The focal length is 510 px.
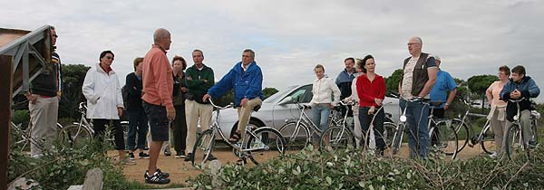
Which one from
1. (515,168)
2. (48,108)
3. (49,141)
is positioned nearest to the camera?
(515,168)

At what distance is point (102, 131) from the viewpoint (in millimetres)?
7355

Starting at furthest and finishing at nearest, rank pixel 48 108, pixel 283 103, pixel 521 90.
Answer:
pixel 283 103 > pixel 521 90 > pixel 48 108

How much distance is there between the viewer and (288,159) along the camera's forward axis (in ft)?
12.4

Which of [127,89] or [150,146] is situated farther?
[127,89]

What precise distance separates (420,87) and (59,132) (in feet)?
15.7

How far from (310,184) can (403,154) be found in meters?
1.36

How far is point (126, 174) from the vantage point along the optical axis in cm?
662

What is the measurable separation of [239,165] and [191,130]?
15.6 ft

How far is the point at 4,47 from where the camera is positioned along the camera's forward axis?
304cm

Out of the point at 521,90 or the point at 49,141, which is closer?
the point at 49,141

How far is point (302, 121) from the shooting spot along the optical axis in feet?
29.1

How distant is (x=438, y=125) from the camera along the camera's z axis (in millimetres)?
8344

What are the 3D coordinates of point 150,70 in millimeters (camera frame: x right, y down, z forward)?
(-1366, -281, 5723)

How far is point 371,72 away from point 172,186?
3.70 m

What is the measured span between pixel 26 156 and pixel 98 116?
11.0ft

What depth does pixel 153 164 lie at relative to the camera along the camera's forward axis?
5805 millimetres

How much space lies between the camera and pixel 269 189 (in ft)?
11.5

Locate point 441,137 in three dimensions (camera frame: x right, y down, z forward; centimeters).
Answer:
(280, 71, 838)

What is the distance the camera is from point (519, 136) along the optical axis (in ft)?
26.9

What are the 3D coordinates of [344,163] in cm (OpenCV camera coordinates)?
(52, 49, 363)

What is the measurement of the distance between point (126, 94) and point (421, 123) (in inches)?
191

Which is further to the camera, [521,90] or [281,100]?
[281,100]
